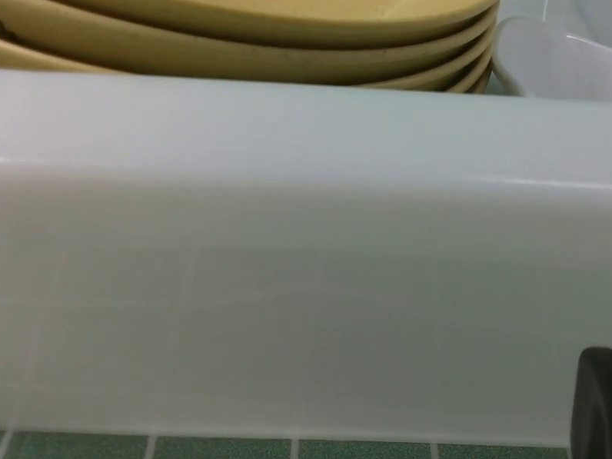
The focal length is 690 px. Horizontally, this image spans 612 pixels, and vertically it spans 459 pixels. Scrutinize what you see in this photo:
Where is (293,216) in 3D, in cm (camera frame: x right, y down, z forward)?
(-0.2, -0.2, 13.3)

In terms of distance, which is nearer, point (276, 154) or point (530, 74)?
point (276, 154)

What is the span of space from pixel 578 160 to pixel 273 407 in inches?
4.85

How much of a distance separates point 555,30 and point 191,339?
243 mm

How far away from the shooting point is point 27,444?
0.228m

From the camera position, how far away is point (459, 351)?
17.7cm

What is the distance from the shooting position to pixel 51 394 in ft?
0.681

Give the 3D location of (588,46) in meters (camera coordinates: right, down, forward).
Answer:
(0.137, -0.089, 0.326)

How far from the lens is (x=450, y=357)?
18.0 cm

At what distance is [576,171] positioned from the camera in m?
0.126

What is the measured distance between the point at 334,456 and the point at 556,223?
12.9 centimetres

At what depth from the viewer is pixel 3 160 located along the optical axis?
0.129 metres

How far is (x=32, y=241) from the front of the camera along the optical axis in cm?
14.5

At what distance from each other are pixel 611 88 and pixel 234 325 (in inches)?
9.48

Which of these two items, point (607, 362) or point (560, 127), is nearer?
point (607, 362)

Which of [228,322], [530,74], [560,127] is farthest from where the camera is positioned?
[530,74]

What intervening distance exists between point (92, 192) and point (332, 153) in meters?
0.044

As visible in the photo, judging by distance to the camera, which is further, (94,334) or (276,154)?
(94,334)

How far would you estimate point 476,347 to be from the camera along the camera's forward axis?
0.174m

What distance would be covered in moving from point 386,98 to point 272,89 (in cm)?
2.3

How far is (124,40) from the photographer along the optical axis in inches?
7.25

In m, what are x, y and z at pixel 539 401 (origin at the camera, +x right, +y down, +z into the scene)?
(0.069, 0.051, 0.201)

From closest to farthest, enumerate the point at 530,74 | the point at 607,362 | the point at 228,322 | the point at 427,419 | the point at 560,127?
the point at 607,362, the point at 560,127, the point at 228,322, the point at 427,419, the point at 530,74
